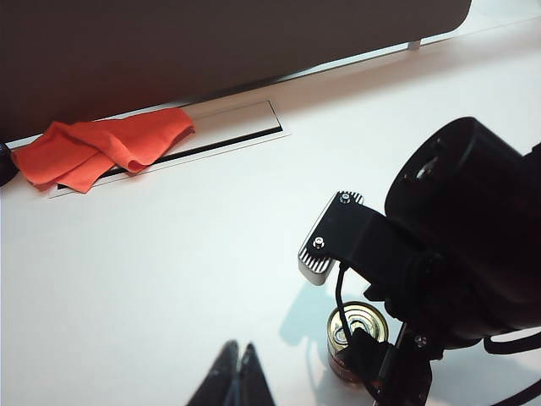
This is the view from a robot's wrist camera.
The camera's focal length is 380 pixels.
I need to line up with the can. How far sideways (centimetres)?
right by 8.7
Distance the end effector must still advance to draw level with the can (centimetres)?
19.7
